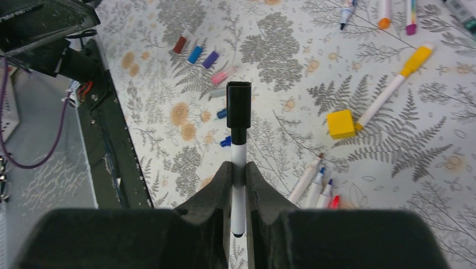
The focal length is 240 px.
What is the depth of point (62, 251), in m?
0.031
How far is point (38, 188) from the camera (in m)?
0.576
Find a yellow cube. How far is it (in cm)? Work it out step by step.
Position in the image: (339, 121)
Edges: (338, 111), (343, 138)
Apparent size = sqrt((343 - 338)^2 + (138 - 111)^2) = 27 px
Real size ≈ 3.0 cm
Depth = focal length * real size / apparent size = 240 * 3.0 / 27 = 26.7 cm
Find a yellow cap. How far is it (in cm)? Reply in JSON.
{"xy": [420, 56], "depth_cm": 25.2}
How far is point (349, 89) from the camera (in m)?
0.289
